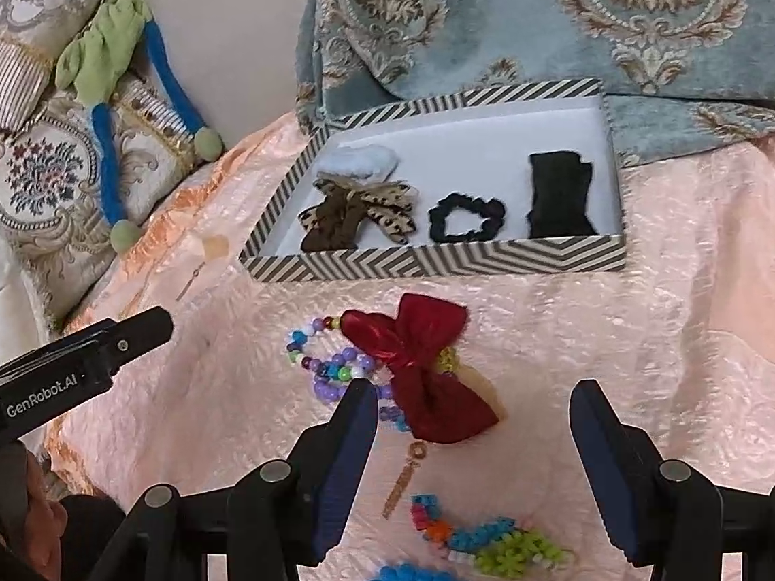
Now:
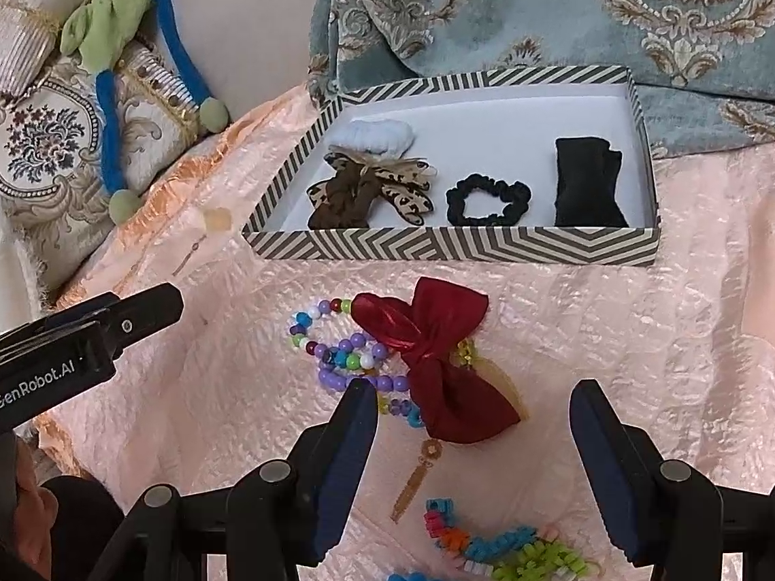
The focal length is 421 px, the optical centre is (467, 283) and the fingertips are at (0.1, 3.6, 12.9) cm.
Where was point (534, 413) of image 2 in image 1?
[512, 414]
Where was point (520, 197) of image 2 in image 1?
[495, 213]
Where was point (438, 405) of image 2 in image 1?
[421, 410]
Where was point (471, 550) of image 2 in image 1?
[454, 540]
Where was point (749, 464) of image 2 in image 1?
[717, 453]
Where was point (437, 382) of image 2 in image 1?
[419, 388]
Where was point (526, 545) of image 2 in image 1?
[505, 534]
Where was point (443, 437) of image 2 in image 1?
[428, 439]
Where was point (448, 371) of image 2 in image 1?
[431, 378]
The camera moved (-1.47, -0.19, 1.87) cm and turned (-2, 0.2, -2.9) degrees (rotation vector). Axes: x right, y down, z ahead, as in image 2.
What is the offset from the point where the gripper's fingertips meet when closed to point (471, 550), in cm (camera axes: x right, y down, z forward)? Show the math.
Same point in image 1: (454, 540)
Lens distortion: too large to triangulate
Estimated depth ≈ 15.7 cm
Right of the camera ≈ 0.2 cm
Down from the camera ≈ 11.7 cm
From the fingertips = (right, down, depth) − fingertips = (0.2, 11.7, 15.7) − (0.1, 3.6, 12.9) = (0.1, 8.1, 2.8) cm
Between the fingers? no
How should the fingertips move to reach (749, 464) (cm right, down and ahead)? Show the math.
Same point in image 1: (717, 453)
Lens distortion: too large to triangulate
Estimated depth ≈ 15.1 cm
Right of the camera ≈ 13.2 cm
Down from the camera ≈ 8.5 cm
From the fingertips = (right, down, depth) − fingertips = (13.2, 8.5, 15.1) − (0.1, 3.6, 12.9) = (13.1, 4.9, 2.2) cm
Between the fingers? no
